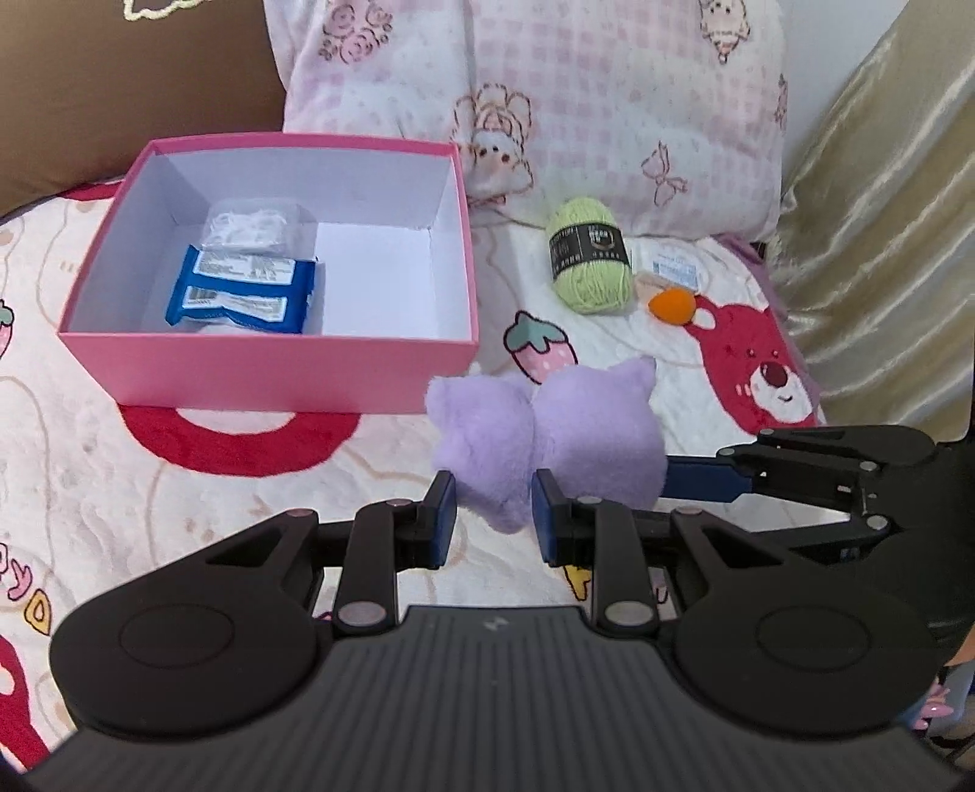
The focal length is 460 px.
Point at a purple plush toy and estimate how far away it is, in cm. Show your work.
Location: (587, 424)
Opposite edges: (435, 458), (662, 435)
Apparent size = √((662 − 435)² + (458 − 435)²) = 228 px
Real size ≈ 8.8 cm
Depth = focal length × real size ÷ apparent size = 460 × 8.8 ÷ 228 = 17.8 cm
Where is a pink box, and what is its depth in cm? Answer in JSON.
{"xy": [390, 323], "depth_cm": 38.5}
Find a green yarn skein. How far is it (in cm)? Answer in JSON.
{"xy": [590, 287], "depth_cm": 40.5}
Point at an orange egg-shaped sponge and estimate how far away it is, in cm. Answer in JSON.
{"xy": [675, 306], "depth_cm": 45.7}
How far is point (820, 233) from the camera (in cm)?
71.9
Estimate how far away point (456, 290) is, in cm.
32.8
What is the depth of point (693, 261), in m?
0.54
